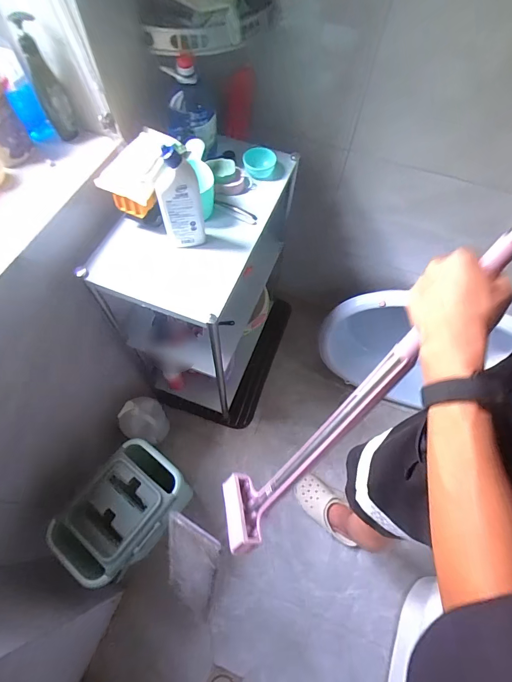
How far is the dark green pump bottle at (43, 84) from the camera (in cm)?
77.0
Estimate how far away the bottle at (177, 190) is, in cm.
76.4
